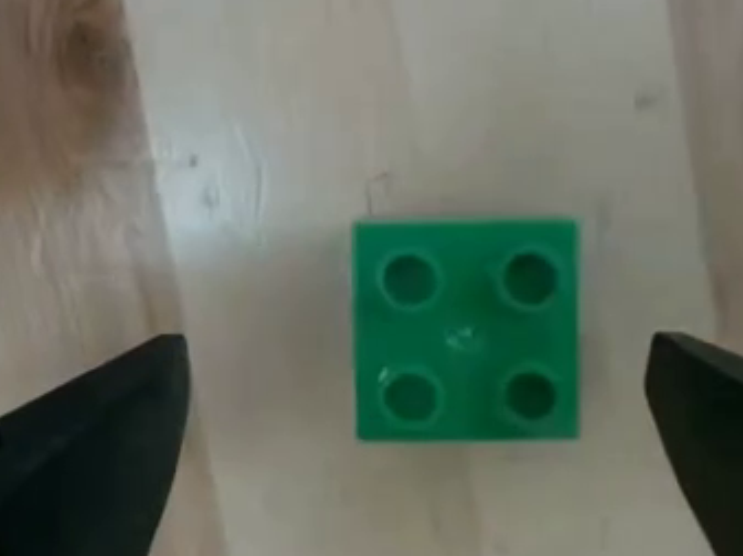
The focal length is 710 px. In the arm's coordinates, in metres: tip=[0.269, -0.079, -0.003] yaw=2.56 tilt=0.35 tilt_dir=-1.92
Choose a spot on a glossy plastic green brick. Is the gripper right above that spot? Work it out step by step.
Glossy plastic green brick: at (464, 330)
Spot straight below the gripper: (430, 368)
Offset right in the picture ≈ 0.005 m
Offset up in the picture ≈ 0.007 m
Picture right, in the arm's axes = (cos(yaw), sin(yaw)) = (cos(2.56), sin(2.56)) = (-0.836, 0.549)
Picture up, in the arm's axes = (-sin(yaw), cos(yaw)) = (-0.549, -0.836)
Move = offset right · picture right + offset up · picture up = 0.005 · (-0.836, 0.549) + 0.007 · (-0.549, -0.836) = (-0.008, -0.003) m
Goal = tip + move = (0.269, -0.079) + (-0.008, -0.003) = (0.261, -0.082) m
Distance to move = √((-0.008)² + (-0.003)²) = 0.009 m
Lined up (within 0.02 m)? 0.009 < 0.02, so yes
